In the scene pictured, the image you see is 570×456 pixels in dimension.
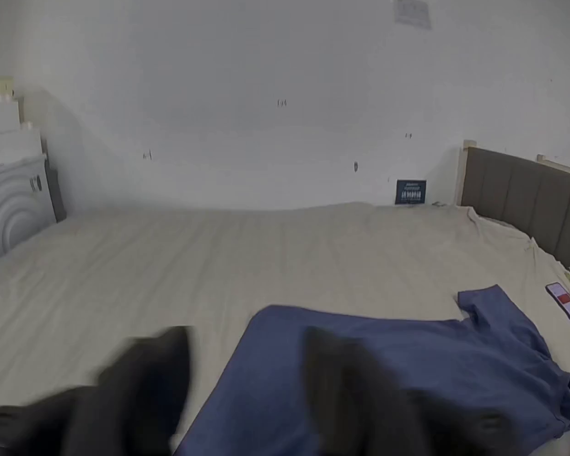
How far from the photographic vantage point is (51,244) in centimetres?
68.9

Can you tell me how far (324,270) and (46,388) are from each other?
64.8 cm

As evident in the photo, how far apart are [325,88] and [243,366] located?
1081mm

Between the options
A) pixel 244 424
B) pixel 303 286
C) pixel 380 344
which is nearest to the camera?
pixel 244 424

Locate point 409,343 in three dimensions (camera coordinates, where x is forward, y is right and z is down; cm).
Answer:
(38.6, 21.6, 19.4)

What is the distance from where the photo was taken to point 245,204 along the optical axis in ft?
3.916

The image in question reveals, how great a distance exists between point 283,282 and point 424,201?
1014 mm

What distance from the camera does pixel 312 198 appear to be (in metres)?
1.203

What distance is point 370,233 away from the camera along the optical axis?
0.860m

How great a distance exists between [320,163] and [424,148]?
54.9 centimetres

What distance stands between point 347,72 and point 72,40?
1418 mm

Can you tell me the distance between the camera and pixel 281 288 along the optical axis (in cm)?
57.8

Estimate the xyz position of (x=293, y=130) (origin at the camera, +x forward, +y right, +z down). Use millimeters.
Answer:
(1085, 47, -427)

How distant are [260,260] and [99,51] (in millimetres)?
1275

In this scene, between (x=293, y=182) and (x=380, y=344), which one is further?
(x=293, y=182)

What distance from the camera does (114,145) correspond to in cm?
103.8

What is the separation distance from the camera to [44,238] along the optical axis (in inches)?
28.85

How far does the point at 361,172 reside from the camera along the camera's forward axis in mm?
1174

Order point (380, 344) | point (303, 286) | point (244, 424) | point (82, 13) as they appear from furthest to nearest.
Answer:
point (82, 13), point (303, 286), point (380, 344), point (244, 424)

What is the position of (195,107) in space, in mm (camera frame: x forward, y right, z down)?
(1014, -384, -534)

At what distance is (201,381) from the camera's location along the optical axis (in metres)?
0.342

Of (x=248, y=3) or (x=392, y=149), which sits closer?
(x=248, y=3)

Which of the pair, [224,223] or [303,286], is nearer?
[303,286]
